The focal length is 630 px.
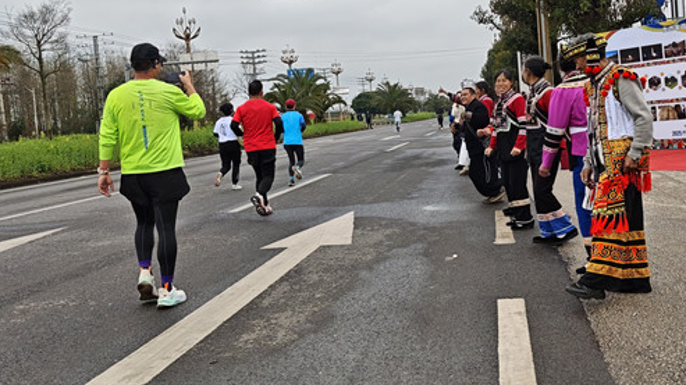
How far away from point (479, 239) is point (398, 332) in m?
2.79

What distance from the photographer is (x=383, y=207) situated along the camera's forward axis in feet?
30.1

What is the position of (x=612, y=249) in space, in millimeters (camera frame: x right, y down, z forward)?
(1812, 388, 4092)

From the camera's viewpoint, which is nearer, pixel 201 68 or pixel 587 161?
pixel 587 161

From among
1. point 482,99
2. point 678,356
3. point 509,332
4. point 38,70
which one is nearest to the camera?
point 678,356

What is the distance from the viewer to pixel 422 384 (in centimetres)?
315

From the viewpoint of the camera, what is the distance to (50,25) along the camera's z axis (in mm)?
43057

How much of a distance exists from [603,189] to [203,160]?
23526 millimetres

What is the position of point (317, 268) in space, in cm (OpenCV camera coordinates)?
(-21, 67, 577)

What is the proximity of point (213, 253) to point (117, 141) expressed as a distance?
2084 millimetres

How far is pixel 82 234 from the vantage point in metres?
8.53

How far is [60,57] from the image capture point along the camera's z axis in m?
47.9

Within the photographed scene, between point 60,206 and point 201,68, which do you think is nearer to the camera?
point 60,206

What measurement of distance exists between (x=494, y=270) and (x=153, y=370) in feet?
8.96

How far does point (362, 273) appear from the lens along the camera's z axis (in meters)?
5.49

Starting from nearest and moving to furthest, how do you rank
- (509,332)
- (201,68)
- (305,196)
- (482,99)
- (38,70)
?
(509,332) < (482,99) < (305,196) < (38,70) < (201,68)

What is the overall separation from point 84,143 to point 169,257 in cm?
2148

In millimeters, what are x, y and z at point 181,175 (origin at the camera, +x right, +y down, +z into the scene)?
(-1214, -137, 5038)

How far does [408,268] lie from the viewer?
18.0 feet

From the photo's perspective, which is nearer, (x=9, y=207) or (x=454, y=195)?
(x=454, y=195)

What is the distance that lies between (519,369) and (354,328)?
1.21 metres

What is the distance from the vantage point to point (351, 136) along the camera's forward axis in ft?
148

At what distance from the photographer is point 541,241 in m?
6.07
